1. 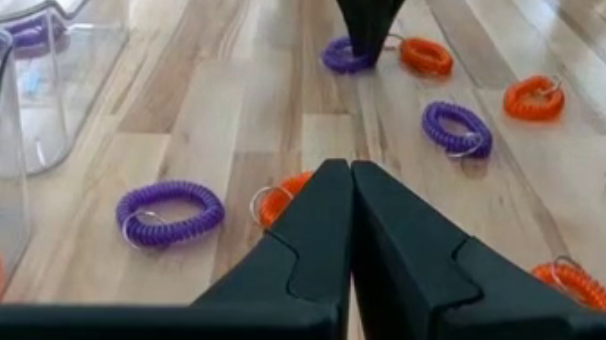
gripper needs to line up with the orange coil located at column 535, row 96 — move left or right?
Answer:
Right.
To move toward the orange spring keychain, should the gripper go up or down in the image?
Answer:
Down.
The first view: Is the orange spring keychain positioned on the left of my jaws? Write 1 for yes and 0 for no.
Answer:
0
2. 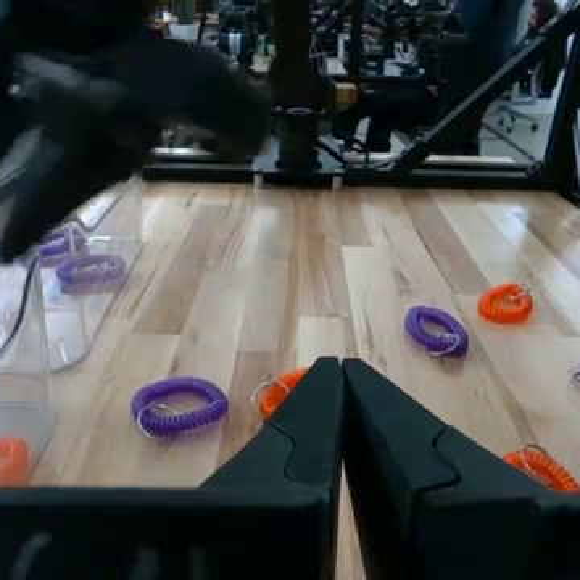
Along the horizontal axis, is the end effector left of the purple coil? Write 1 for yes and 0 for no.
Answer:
0
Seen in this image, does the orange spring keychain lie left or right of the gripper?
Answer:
Right.
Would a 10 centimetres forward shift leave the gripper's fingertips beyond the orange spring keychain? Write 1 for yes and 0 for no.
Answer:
0
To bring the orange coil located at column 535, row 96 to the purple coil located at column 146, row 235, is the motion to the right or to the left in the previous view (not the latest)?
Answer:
Left.
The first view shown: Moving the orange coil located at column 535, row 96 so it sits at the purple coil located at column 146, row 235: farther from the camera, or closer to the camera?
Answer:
Closer.
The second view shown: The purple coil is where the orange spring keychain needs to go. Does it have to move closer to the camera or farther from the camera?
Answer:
Closer.
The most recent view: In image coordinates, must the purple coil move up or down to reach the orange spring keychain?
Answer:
Up.
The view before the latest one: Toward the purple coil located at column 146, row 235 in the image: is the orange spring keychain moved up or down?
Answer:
Up.
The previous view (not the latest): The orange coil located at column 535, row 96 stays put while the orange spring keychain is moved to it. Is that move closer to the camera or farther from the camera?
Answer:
Farther.
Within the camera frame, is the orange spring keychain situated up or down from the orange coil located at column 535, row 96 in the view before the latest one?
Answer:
Down.
